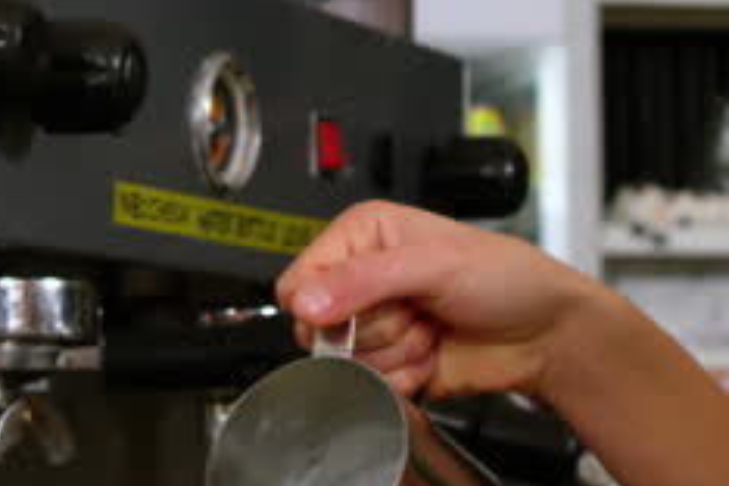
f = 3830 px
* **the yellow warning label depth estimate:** 164 centimetres
